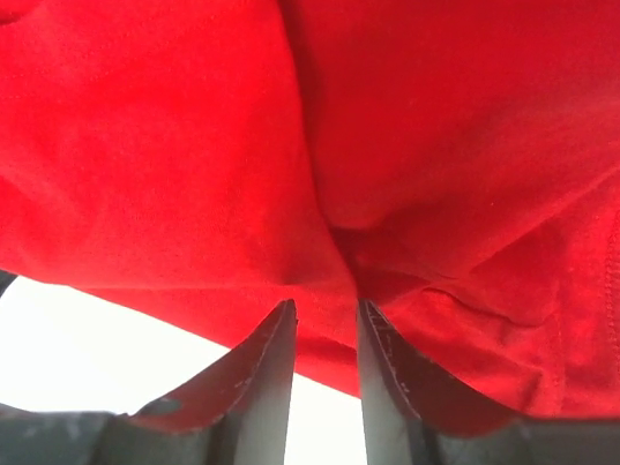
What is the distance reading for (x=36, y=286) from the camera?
0.866ft

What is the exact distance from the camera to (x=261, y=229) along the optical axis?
16.1 cm

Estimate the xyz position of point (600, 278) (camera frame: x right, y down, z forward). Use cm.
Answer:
(10.0, 1.6, 14.9)

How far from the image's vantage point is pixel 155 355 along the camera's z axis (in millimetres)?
269

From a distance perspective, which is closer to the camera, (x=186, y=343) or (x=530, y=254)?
(x=530, y=254)

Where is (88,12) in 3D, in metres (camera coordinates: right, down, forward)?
(-0.069, -0.069, 0.145)

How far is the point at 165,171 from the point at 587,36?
0.13 m

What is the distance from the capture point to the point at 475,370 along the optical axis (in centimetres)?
17.3

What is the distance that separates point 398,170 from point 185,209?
7.5cm

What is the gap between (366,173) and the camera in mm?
149

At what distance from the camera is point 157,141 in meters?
0.16

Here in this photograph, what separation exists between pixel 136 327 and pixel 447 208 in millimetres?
190

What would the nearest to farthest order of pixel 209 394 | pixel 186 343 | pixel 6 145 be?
pixel 209 394
pixel 6 145
pixel 186 343

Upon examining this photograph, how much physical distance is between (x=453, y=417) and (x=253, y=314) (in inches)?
5.46

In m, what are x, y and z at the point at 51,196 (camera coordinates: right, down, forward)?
(-0.095, -0.013, 0.171)

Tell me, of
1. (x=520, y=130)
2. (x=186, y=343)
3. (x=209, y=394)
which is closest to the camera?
(x=209, y=394)

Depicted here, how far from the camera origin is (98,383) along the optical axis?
0.30m

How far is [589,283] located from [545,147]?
5.7 cm

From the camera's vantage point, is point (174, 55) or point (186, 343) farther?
point (186, 343)

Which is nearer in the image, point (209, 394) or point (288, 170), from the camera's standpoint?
point (209, 394)

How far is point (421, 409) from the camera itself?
6.9 cm

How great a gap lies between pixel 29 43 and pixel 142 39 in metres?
0.04

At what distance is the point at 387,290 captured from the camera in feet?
0.53
